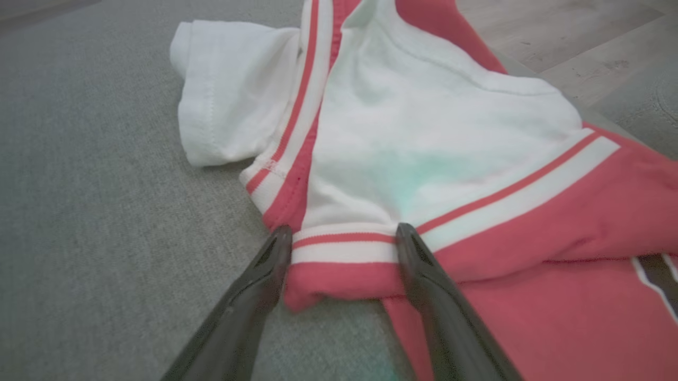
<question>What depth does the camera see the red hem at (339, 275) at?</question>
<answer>Estimated at 9.5 centimetres.</answer>
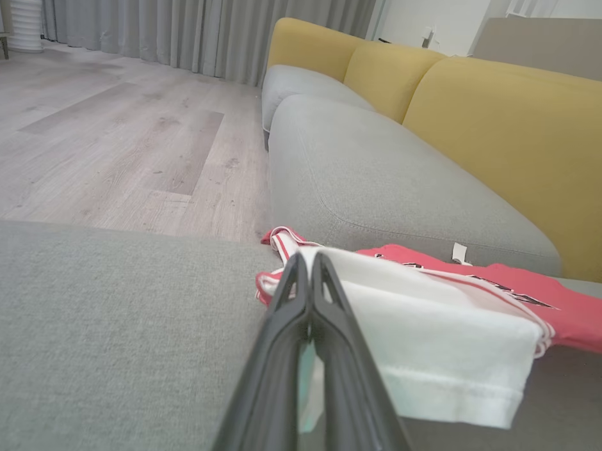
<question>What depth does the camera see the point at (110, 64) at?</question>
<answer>Estimated at 255.0 centimetres.</answer>
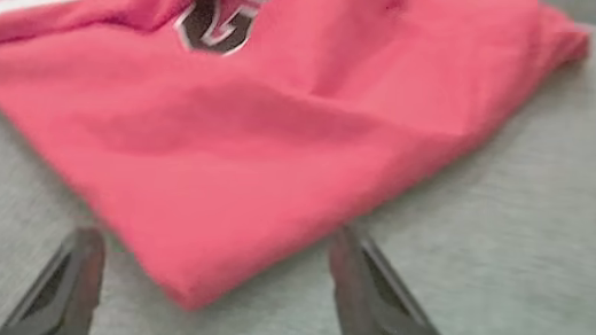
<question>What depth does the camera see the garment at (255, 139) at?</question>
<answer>Estimated at 18.7 centimetres.</answer>
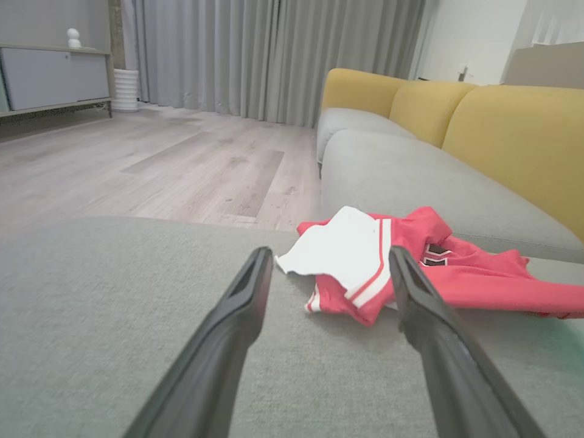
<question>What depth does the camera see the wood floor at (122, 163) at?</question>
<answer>Estimated at 164.7 centimetres.</answer>
